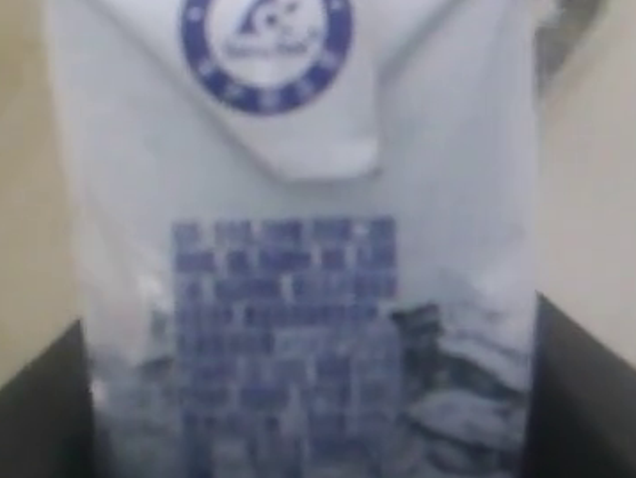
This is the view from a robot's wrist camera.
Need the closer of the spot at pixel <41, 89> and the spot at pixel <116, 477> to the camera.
spot at pixel <116, 477>

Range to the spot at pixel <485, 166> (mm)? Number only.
77

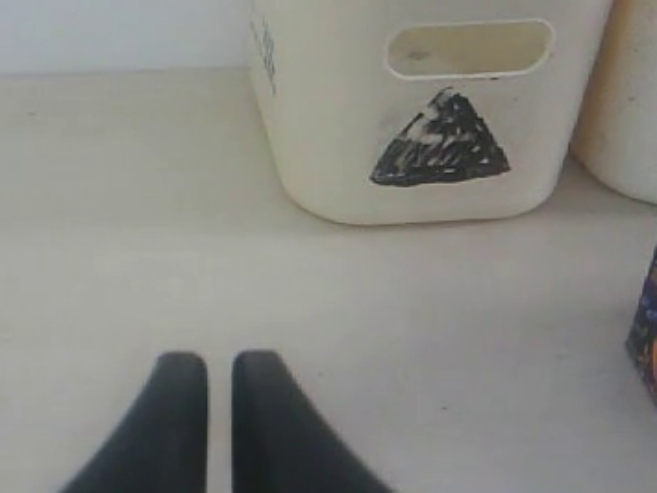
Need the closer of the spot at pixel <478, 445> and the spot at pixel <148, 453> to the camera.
spot at pixel <148, 453>

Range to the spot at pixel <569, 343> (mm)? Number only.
438

